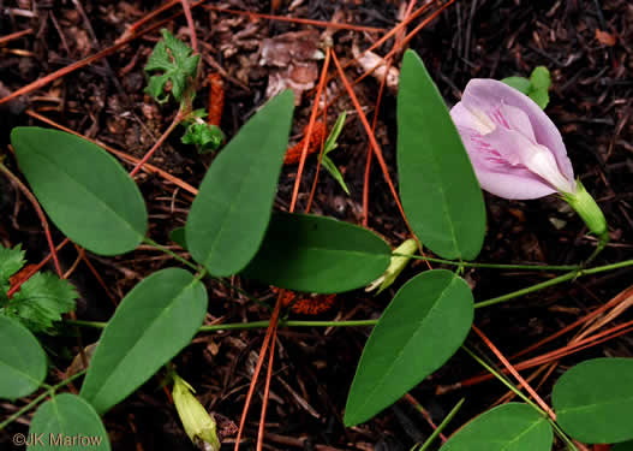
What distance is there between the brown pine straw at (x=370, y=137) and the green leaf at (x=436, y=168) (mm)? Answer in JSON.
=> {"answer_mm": 56}
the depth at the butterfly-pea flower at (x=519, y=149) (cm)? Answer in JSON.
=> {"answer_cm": 19.4}
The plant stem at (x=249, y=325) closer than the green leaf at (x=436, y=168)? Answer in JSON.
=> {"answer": false}
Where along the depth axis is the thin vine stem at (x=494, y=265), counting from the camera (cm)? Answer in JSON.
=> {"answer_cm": 19.0}
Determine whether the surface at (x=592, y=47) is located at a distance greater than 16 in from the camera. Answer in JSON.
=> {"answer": false}
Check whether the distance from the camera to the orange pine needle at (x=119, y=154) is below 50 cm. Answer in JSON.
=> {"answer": true}
